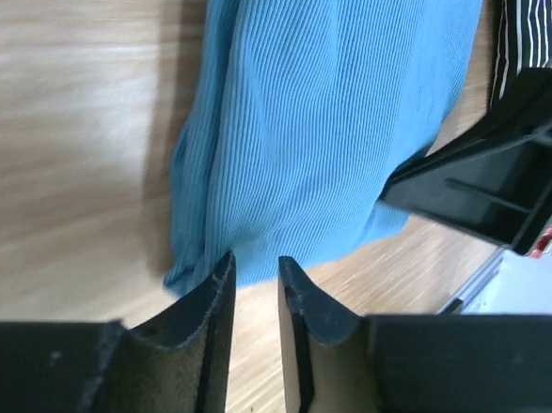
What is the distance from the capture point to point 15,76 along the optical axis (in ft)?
0.319

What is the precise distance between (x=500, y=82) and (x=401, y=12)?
220 millimetres

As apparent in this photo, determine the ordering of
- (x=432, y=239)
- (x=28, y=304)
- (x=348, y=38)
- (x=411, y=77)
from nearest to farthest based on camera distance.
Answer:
(x=28, y=304) → (x=348, y=38) → (x=411, y=77) → (x=432, y=239)

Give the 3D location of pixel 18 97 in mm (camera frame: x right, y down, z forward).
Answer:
(-71, -30, 99)

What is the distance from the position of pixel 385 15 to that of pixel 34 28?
0.129 meters

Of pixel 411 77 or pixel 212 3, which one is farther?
pixel 411 77

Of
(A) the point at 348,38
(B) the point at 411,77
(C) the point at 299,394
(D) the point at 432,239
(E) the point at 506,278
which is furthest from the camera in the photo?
(E) the point at 506,278

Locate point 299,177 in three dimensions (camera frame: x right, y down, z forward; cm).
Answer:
(1.0, -1.2, 15.5)

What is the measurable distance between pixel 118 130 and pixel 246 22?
5.5 centimetres

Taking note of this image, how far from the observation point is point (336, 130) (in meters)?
0.159

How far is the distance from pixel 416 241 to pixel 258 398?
0.204 m

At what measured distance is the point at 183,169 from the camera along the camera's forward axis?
13.6cm

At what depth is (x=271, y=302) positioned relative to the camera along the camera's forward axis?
0.217 metres

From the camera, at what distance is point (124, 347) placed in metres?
0.034

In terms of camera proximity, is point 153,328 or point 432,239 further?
point 432,239

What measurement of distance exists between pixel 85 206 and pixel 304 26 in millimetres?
96

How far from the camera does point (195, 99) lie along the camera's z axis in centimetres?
13.1

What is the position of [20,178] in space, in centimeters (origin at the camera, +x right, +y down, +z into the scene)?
(-7.5, -0.8, 10.6)

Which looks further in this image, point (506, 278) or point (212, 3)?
point (506, 278)

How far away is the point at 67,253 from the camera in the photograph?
0.123 m

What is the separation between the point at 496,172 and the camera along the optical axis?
0.683 feet

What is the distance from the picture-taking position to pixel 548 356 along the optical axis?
1.28 inches

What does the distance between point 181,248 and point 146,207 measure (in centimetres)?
2.1
